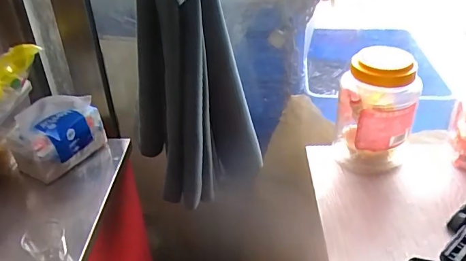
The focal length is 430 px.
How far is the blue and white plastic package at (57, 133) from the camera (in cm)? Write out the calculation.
Opposite edges: (16, 162), (96, 107)
True size ≈ 17.9 cm
Size in the image = √((96 − 16)² + (162 − 107)²) = 97 px
Depth = focal length × true size / size in the image = 430 × 17.9 / 97 = 79.4 cm
